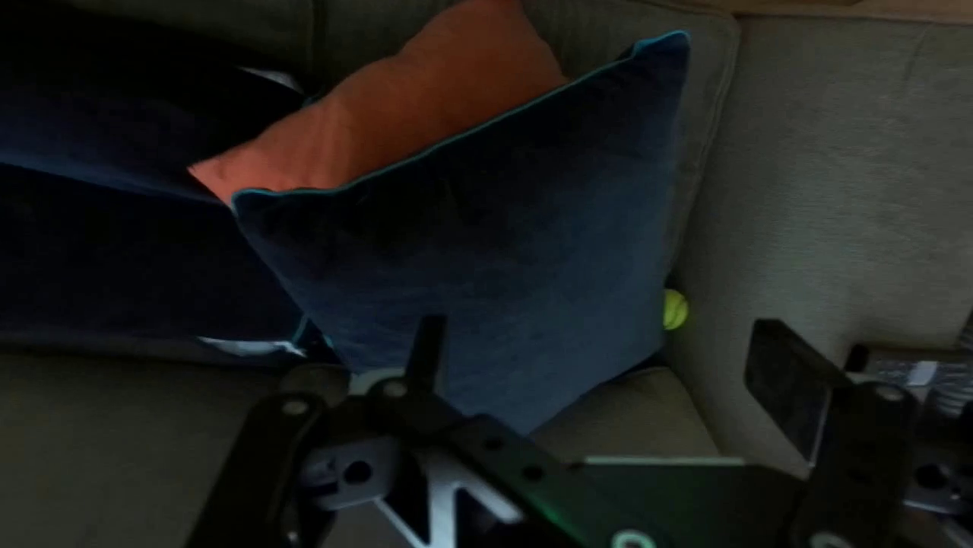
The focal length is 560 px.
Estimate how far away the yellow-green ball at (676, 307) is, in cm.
86.2
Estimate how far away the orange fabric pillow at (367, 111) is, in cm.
61.2
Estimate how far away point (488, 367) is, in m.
0.51
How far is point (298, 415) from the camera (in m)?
0.10
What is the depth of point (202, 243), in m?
0.62
